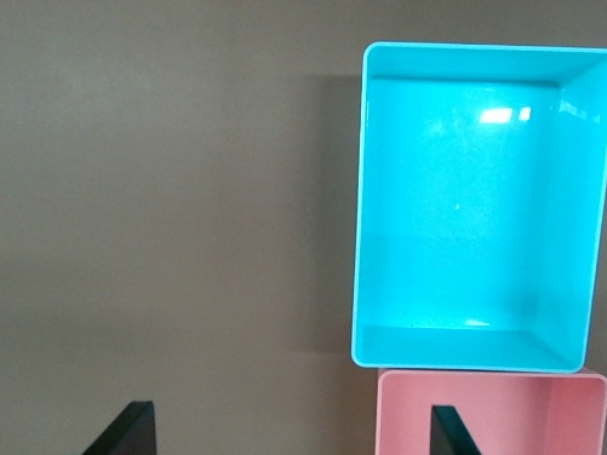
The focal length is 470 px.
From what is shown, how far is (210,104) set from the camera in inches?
22.06

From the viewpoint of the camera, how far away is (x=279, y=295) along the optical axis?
0.580 meters

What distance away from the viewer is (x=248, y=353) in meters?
0.591

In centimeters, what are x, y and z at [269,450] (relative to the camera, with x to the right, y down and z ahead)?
(-4.4, 29.3, 60.4)

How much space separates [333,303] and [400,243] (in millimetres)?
109

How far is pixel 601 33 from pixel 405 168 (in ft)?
0.878

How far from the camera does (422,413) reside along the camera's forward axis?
1.908 ft

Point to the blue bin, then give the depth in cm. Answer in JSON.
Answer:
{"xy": [482, 208], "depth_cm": 55.1}

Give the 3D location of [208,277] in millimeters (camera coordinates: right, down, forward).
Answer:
(-116, 63, 584)

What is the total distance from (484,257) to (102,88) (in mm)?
497

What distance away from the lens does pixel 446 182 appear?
0.551m

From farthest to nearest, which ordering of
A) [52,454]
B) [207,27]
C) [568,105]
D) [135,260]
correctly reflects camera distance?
[52,454], [135,260], [207,27], [568,105]

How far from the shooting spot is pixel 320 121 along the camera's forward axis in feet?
1.815

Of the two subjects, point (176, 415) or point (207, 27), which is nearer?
point (207, 27)

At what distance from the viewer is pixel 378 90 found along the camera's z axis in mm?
543

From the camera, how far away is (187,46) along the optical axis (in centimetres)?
55.5

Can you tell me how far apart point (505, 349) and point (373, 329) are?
0.153 metres
